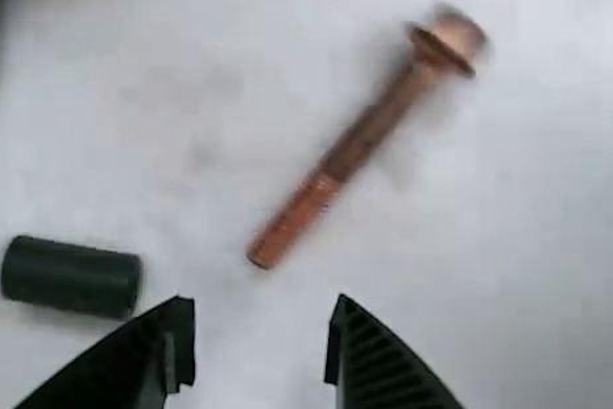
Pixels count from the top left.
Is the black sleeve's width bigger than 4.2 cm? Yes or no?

No.

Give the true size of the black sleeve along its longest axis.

3.7 cm.

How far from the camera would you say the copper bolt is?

15.1 cm.

